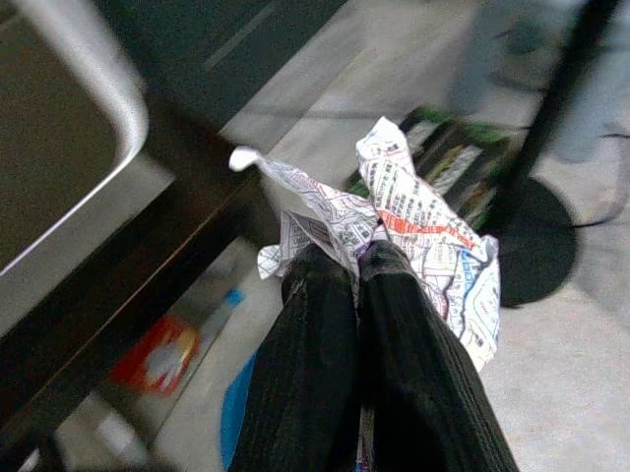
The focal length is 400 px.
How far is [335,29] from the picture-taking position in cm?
106.0

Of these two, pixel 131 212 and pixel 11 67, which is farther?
pixel 131 212

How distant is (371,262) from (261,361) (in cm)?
3.2

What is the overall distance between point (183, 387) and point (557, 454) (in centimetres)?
59.1

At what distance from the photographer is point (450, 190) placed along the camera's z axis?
60.3 cm

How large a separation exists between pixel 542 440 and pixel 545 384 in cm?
7.8

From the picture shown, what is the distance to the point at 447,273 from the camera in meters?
0.114

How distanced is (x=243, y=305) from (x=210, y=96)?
1.554ft

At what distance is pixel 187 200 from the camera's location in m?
0.337

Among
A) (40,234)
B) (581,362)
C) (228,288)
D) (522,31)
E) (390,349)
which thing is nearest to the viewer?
(390,349)

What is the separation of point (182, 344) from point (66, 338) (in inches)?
15.28

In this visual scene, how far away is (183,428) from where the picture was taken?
0.664 metres

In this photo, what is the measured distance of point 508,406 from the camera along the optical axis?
0.592 m

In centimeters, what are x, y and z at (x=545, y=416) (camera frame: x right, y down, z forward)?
(34.2, 27.1, 57.9)

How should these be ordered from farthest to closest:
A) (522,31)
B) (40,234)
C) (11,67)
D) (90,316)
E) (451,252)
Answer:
(522,31) > (90,316) > (40,234) > (11,67) > (451,252)

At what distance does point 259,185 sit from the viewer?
36.3 centimetres

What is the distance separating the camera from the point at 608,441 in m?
0.554

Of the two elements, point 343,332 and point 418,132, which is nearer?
point 343,332

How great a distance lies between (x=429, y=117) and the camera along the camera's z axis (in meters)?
0.693

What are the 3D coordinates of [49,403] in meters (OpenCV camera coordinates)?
(-0.199, 0.129, 0.296)

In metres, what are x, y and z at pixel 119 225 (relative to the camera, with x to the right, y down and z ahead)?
(-0.165, -0.006, 0.333)

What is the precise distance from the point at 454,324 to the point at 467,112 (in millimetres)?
847

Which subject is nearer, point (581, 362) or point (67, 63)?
point (67, 63)
